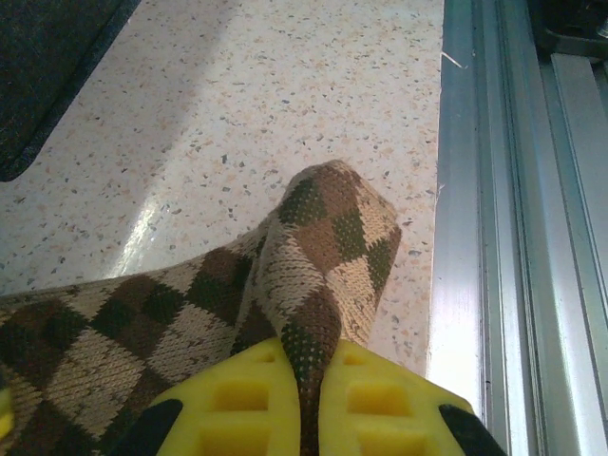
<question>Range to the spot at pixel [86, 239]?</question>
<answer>About 14.8 cm.</answer>
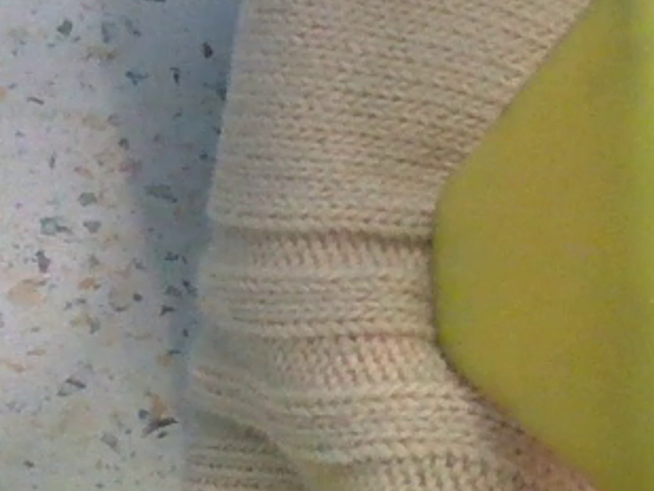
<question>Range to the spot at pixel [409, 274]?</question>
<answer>About 7.3 cm.</answer>
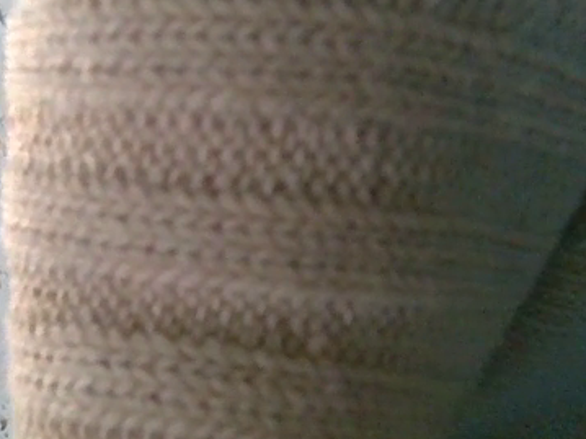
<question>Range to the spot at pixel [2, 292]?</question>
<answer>About 13.0 cm.</answer>
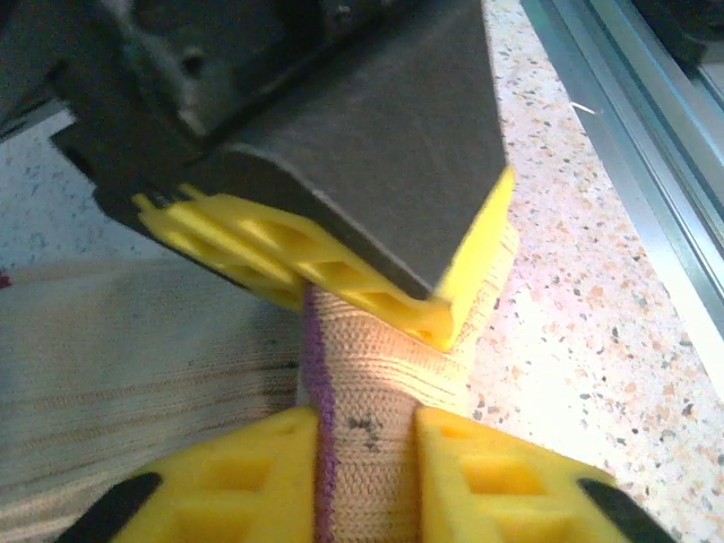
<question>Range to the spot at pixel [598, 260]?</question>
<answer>About 14.8 cm.</answer>
